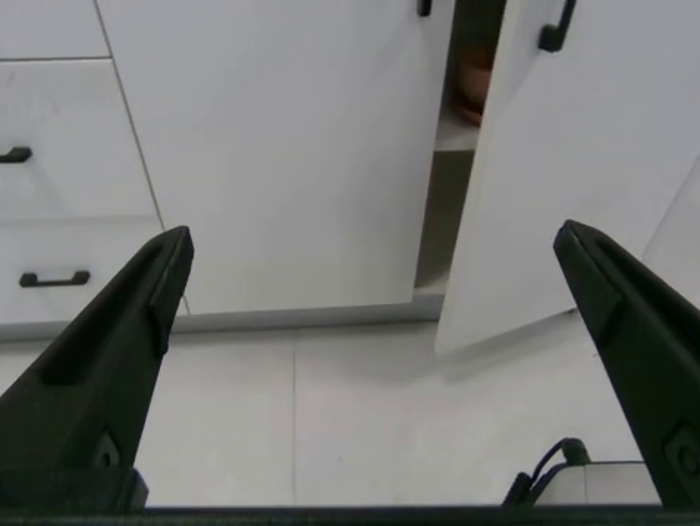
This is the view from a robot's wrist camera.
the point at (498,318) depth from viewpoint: 79.3 cm
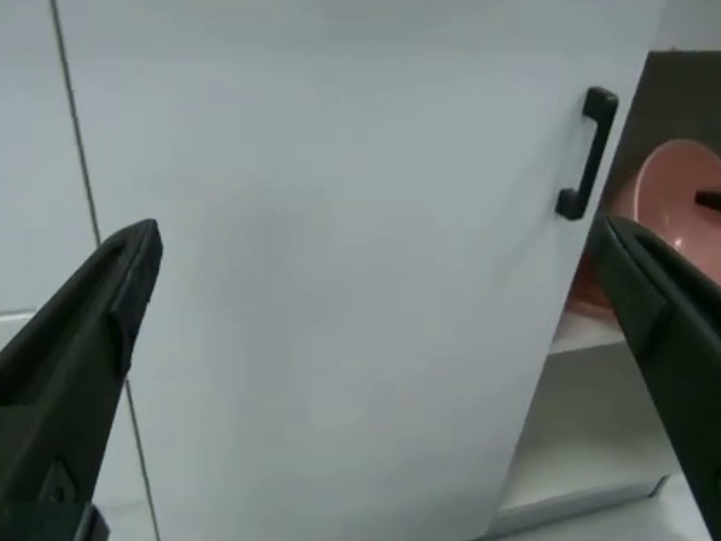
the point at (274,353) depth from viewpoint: 44.4 cm
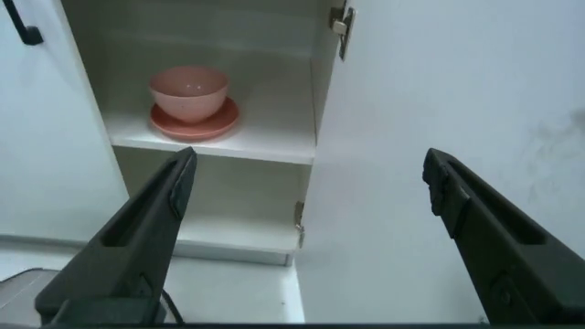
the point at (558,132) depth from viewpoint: 12.5 cm
